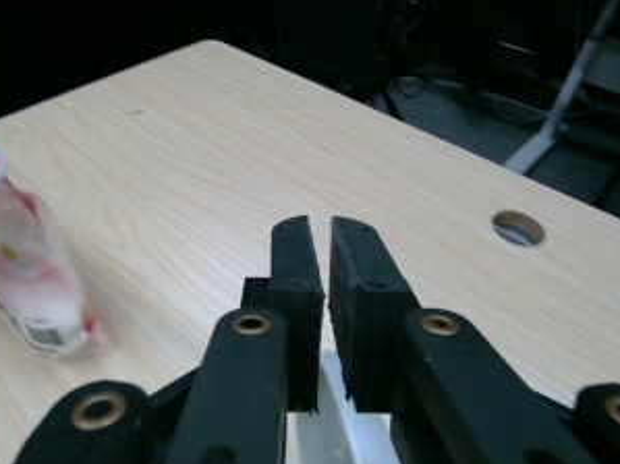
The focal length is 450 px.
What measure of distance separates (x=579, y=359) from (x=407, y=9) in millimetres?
1835

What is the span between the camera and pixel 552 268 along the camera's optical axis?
0.42m

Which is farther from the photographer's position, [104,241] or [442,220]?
[442,220]

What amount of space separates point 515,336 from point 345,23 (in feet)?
4.67

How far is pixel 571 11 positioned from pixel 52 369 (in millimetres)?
1981

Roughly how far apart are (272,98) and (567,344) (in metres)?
0.43

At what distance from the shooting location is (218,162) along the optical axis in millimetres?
490

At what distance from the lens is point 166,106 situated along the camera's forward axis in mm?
563

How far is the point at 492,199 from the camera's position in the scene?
47.9cm

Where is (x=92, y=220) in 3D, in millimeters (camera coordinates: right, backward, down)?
(-209, -417, -11)

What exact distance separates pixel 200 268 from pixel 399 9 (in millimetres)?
1787

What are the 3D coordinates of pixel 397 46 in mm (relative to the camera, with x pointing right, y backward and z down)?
(354, -1857, -761)

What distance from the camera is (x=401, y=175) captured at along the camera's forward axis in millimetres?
496

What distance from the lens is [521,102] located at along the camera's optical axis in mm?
1856

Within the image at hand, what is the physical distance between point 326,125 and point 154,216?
24.4cm

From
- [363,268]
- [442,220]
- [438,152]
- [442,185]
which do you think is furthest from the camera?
[438,152]

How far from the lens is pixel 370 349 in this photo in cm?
8.0

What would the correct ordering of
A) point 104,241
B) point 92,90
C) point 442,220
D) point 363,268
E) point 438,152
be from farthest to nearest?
point 92,90 > point 438,152 > point 442,220 > point 104,241 > point 363,268

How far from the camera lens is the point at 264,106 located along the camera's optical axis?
0.58 m

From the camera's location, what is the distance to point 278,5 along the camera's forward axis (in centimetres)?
152.9

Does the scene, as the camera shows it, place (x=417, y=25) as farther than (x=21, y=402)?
Yes

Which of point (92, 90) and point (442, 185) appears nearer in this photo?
point (442, 185)

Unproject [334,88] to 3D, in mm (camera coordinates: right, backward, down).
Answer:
(89, -1656, -530)
